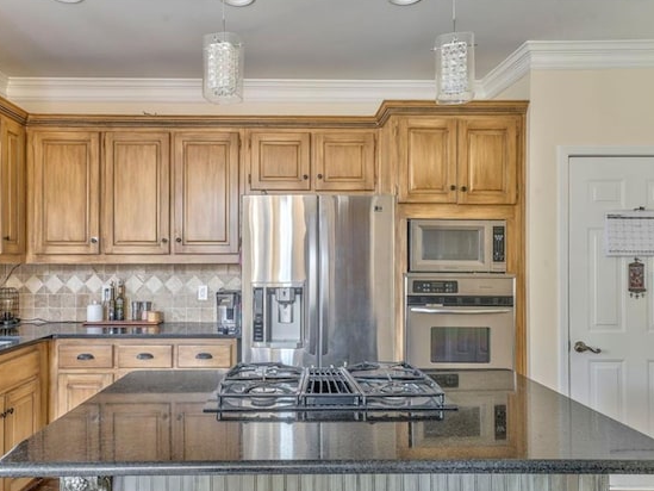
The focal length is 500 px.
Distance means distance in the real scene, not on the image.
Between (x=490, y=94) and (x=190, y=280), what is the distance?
265 centimetres

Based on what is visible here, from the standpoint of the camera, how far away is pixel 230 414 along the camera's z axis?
54.7 inches

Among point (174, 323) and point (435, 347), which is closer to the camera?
point (435, 347)

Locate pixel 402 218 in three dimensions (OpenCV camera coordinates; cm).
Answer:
(47, -17, 315)

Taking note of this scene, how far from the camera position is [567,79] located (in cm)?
319

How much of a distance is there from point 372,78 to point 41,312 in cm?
304

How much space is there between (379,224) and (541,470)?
210 centimetres

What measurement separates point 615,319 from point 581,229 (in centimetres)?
60

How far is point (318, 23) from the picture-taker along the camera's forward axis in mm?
2833

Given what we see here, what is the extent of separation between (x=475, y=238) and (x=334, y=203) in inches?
36.1

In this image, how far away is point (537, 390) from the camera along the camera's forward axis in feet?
5.71

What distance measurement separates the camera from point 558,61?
3.19m

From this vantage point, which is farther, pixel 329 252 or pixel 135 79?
pixel 135 79

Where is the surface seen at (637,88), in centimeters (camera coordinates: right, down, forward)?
(194, -98, 318)

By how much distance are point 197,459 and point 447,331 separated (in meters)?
2.22

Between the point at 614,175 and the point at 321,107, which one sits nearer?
the point at 614,175

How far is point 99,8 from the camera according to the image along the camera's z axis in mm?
2629

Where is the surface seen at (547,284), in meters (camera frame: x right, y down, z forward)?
(1.37, 0.24, 3.14)

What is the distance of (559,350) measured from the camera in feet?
10.3

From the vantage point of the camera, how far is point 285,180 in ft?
11.6

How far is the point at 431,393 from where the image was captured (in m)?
1.51
